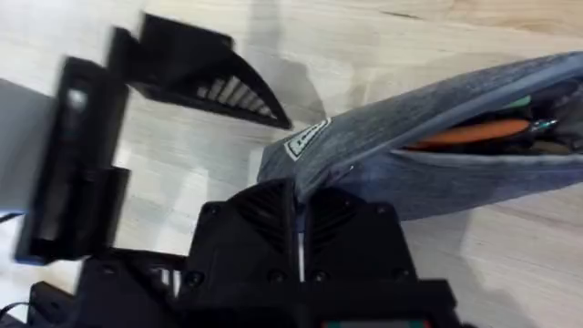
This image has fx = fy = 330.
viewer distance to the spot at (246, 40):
32.1 centimetres
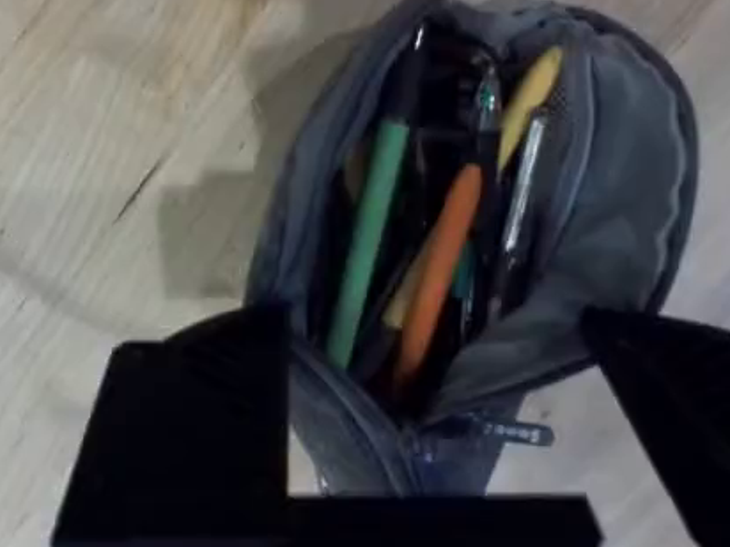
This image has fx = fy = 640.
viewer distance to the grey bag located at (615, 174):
22.1 centimetres
